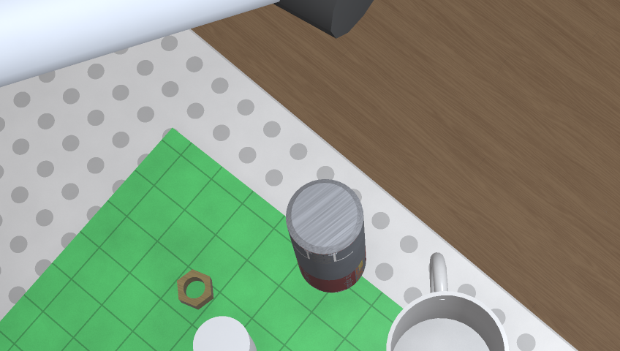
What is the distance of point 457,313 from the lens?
34.89 inches

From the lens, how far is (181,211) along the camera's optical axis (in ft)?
3.14

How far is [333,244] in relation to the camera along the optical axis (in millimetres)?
802

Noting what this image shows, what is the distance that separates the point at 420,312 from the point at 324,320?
0.09 meters

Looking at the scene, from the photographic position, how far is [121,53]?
1.00m

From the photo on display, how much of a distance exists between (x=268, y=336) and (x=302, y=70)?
953 mm

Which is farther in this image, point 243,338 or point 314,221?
point 243,338

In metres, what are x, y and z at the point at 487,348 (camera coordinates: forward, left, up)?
(0.905, -0.134, -0.131)

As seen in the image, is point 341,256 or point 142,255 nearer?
point 341,256

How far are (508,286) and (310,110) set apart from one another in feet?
1.30

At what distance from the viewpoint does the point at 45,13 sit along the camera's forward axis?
0.61 m

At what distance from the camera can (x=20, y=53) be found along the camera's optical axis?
615mm

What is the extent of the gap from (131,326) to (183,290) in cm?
5.0

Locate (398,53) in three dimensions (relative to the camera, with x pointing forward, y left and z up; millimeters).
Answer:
(1830, -136, 187)

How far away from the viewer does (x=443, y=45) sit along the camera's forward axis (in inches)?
72.02

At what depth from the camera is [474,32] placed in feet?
6.01

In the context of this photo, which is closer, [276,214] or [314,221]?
[314,221]

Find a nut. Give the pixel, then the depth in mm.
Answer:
(189, 279), 928 mm
